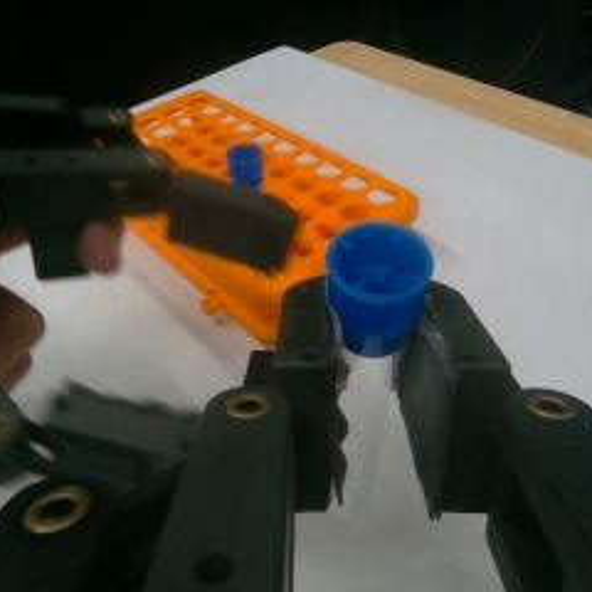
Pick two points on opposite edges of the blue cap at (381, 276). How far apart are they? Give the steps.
Real size ≈ 1.9 cm
Edges: (381, 223), (381, 353)
Size in the image = 353 − 223 = 130 px
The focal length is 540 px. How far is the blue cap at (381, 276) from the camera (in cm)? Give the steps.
Depth = focal length × real size ÷ size in the image = 540 × 1.9 ÷ 130 = 7.9 cm
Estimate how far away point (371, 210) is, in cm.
31.3
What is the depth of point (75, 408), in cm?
10.5
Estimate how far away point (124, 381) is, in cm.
30.0
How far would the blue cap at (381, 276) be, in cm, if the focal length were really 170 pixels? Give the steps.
Depth = focal length × real size ÷ size in the image = 170 × 1.9 ÷ 130 = 2.5 cm
